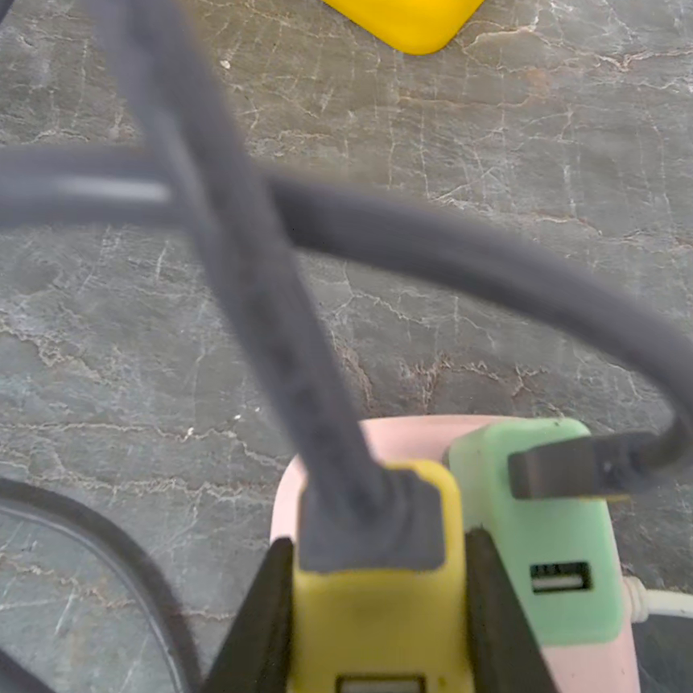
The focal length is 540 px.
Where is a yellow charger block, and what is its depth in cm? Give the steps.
Location: (379, 683)
Edges: (293, 611), (466, 611)
Size in the image = 466 - 293 = 173 px
Real size ≈ 2.4 cm
Distance from the camera = focal length × real size / size in the image = 540 × 2.4 / 173 = 7.5 cm
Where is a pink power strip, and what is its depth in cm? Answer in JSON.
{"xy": [594, 673], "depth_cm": 13.4}
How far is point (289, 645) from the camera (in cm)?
7.6
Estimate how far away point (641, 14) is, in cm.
27.9
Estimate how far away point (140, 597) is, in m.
0.16
